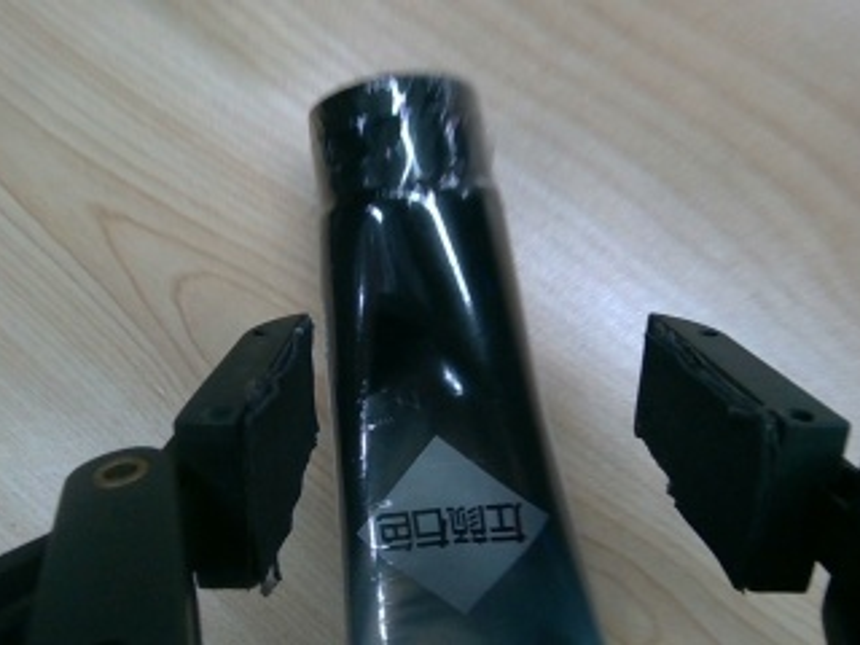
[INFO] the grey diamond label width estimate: 0.026 m
